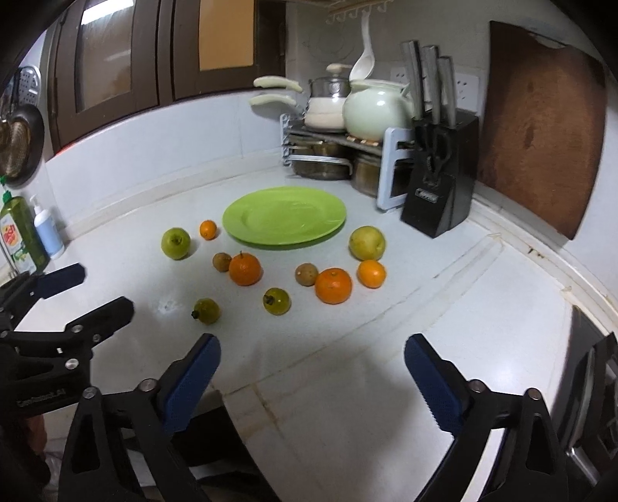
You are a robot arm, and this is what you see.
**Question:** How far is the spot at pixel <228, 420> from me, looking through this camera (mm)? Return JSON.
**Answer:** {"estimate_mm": 177}

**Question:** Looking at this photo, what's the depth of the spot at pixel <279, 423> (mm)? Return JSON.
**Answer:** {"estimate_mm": 168}

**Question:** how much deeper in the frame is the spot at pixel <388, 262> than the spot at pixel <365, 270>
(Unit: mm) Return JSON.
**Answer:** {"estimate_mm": 50}

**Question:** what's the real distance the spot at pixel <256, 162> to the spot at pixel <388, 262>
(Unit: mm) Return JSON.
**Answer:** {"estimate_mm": 519}

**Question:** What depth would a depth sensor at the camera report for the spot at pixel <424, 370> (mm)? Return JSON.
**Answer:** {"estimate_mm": 84}

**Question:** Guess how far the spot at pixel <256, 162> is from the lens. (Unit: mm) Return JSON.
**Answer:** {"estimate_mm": 652}

